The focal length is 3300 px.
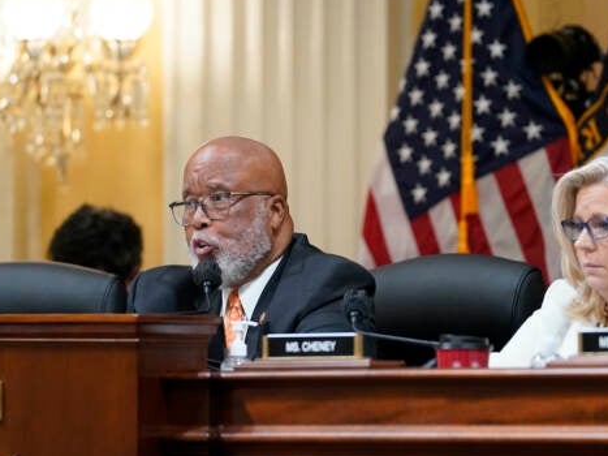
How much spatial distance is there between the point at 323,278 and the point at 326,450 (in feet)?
8.44

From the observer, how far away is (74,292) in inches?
320

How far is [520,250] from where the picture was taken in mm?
11649

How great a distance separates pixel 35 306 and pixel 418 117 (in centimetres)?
395

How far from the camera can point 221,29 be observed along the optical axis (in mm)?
12907

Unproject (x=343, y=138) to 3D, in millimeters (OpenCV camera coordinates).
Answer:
(149, -341, 12621)

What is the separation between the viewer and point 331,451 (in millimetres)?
5108

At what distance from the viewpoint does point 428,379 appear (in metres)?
5.01

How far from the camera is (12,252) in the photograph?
13652mm

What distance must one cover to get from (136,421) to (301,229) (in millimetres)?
7553

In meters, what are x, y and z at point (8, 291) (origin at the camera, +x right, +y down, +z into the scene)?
(-0.74, 0.16, 8.30)

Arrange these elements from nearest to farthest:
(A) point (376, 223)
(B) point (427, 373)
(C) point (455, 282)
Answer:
(B) point (427, 373)
(C) point (455, 282)
(A) point (376, 223)

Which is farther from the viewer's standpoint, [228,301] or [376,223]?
[376,223]

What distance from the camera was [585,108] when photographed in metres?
11.8

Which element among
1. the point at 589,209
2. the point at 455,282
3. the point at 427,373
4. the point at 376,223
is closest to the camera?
the point at 427,373

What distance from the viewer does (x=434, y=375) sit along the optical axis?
4.99 meters

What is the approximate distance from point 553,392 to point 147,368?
0.69 metres

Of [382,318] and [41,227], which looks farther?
[41,227]

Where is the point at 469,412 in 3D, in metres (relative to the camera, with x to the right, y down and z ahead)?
(0.25, 0.28, 4.96)

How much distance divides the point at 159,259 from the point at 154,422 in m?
8.10

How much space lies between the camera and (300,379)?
5171mm

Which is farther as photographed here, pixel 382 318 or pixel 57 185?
pixel 57 185

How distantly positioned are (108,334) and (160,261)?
8.09 metres
